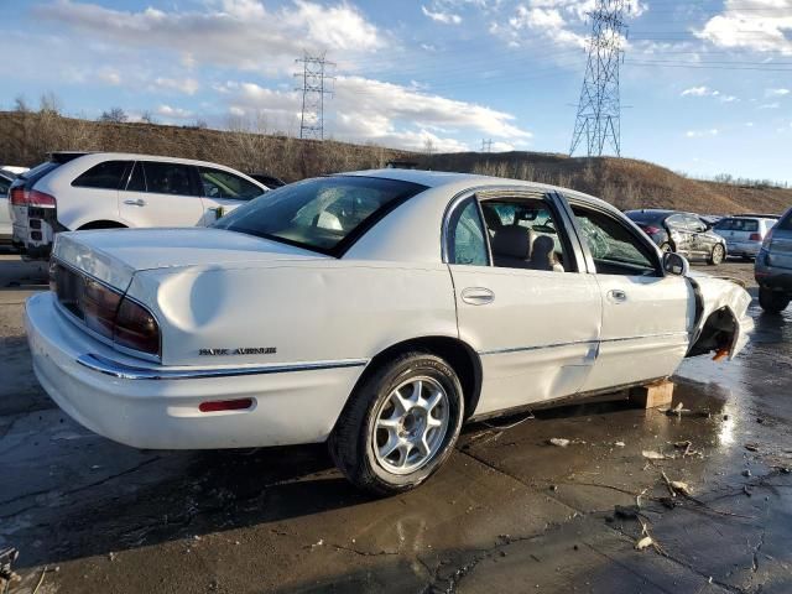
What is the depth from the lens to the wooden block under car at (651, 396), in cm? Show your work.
Edge pixels: (629, 398), (673, 391)
True size parallel to the image plane ≈ 34.9 cm
Size in pixels = √((673 - 629)² + (398 - 391)²) = 45 px
Focal length ≈ 660 px
Depth = focal length · true size / size in pixels = 660 · 34.9 / 45 = 511.9 cm
